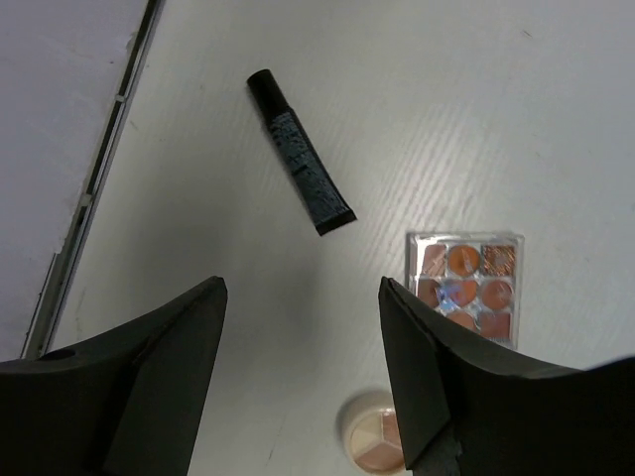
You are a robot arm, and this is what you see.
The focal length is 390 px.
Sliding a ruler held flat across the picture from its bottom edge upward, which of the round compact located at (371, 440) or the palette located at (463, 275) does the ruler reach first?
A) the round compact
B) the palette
A
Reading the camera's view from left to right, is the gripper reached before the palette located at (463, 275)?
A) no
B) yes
B
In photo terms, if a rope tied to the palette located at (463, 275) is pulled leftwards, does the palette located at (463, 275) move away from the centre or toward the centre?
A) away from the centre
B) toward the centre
B
